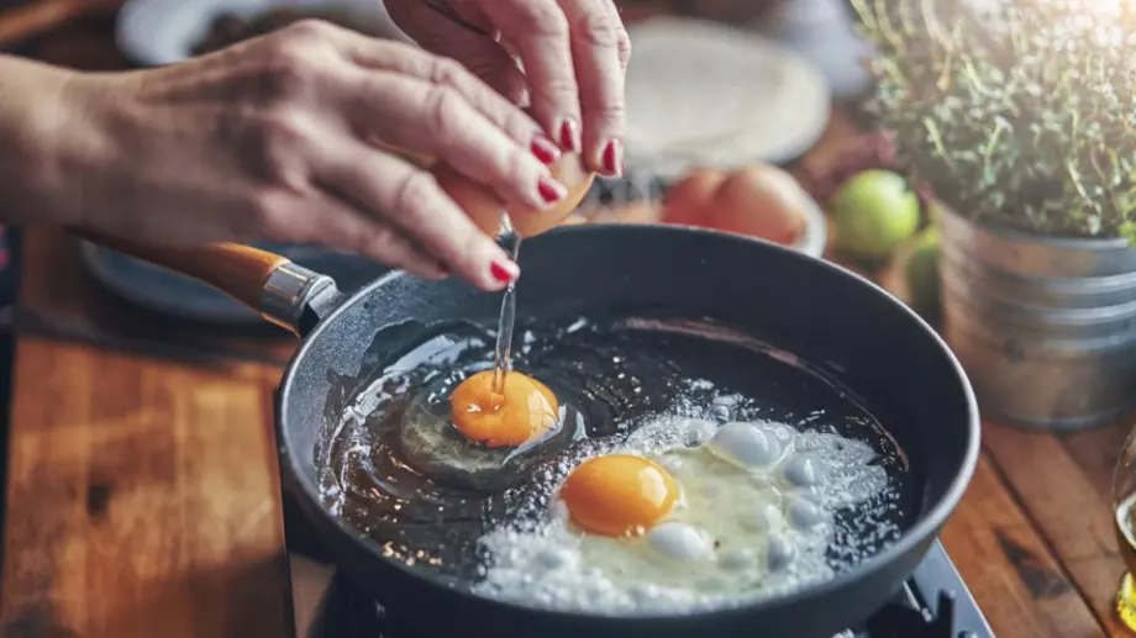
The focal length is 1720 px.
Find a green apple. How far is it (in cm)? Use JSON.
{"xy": [874, 214], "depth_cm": 95.6}
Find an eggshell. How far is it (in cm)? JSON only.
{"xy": [519, 215], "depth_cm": 65.7}
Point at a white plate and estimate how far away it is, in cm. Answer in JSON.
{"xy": [716, 99], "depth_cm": 114.8}
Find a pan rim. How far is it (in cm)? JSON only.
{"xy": [769, 604], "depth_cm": 59.4}
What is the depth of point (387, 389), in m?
0.756
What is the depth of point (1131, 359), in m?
0.841
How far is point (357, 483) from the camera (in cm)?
70.7
